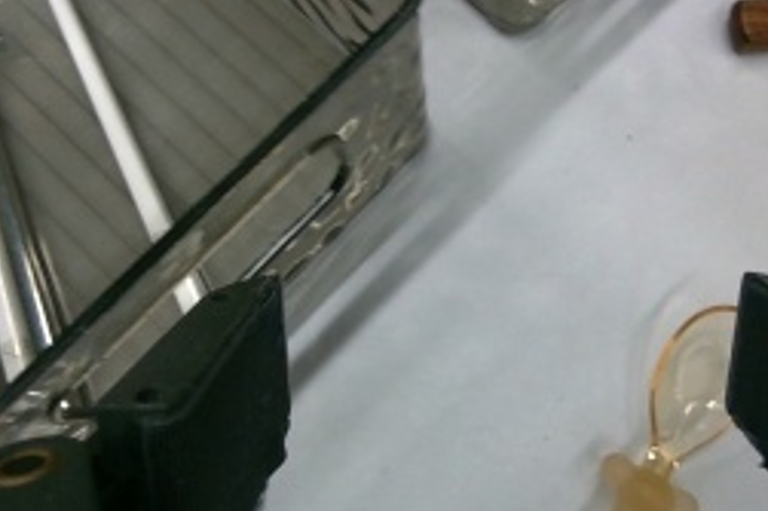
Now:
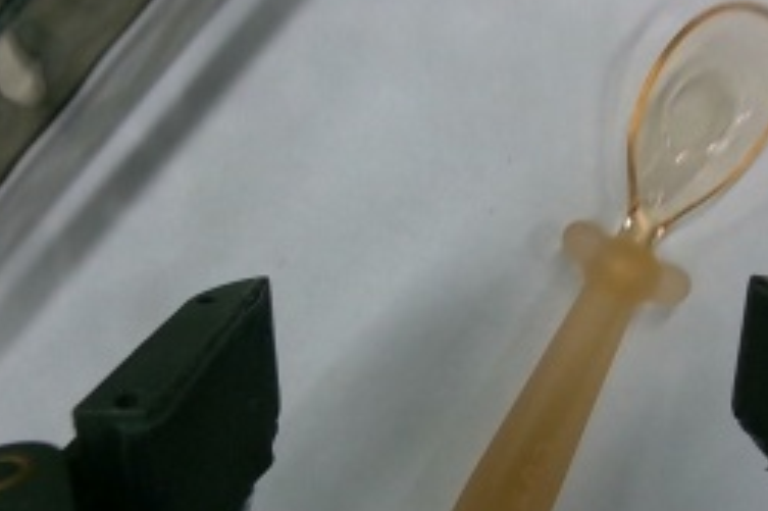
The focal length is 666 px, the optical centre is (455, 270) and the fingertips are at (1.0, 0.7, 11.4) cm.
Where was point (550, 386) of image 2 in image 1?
out of view
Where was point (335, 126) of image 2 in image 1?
[430, 367]
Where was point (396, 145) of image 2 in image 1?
[475, 384]
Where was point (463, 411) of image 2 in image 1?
out of view
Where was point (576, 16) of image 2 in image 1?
[611, 296]
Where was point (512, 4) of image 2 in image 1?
[564, 284]
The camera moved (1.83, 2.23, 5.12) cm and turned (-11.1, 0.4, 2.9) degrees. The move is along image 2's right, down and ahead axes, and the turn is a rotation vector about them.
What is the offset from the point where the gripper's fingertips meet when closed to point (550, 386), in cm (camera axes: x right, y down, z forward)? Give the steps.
Match in image 1: out of view, so can't triangulate
Estimated depth ≈ 13.8 cm
Right of the camera = (x - centre x) × depth / focal length = (550 - 455) × 13.8 / 666 = 2.0 cm
Down from the camera = (y - centre y) × depth / focal length = (386 - 270) × 13.8 / 666 = 2.4 cm
From the fingertips = (right, down, depth) - fingertips = (2.0, 2.4, 13.8) - (1.0, 0.7, 11.4) = (1.0, 1.7, 2.4) cm
Between the fingers? no
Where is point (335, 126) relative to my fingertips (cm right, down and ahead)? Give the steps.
Match in image 1: (430, 367)
Lens distortion: small
With the camera's turn undone = (430, 367) rotated by (11.1, -0.4, -2.9) degrees = (427, 239)
Disparity in y = 239 - 126 = 113 px
Pixels from centre = 239 - 270 = -31 px
Depth = (focal length × move down - pixels from centre × move ahead) / disparity = (666 × 2.23 - (-31) × 5.12) / 113 = (1485.18 - (-158.72)) / 113 = 1643.9 / 113 = 14.5 cm
Right of the camera = (x - centre x) × depth / focal length = (335 - 455) × 14.5 / 666 = -2.6 cm
Down from the camera = (y - centre y) × depth / focal length = (126 - 270) × 14.5 / 666 = -3.1 cm
From the fingertips = (right, down, depth) - fingertips = (-2.6, -3.1, 14.5) - (1.0, 0.7, 11.4) = (-3.6, -3.8, 3.1) cm
Between the fingers? no
